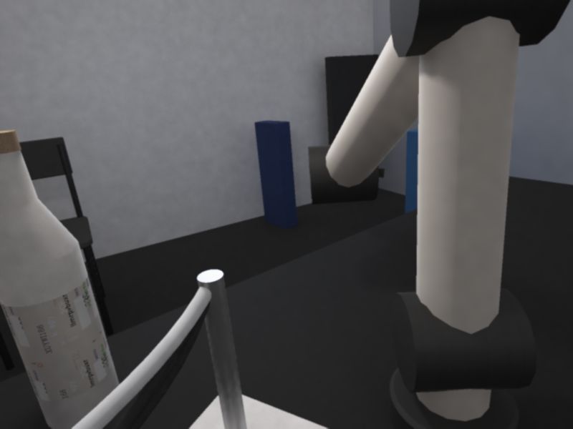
Looking at the bottle at column 49, row 299 and the spot at column 525, row 53, what sits nearer the lens is the bottle at column 49, row 299.
Measured from the camera, the farther of the spot at column 180, row 119 and the spot at column 431, row 110 is the spot at column 180, row 119.
The distance between the lens and the spot at column 369, row 368 is 441 mm.
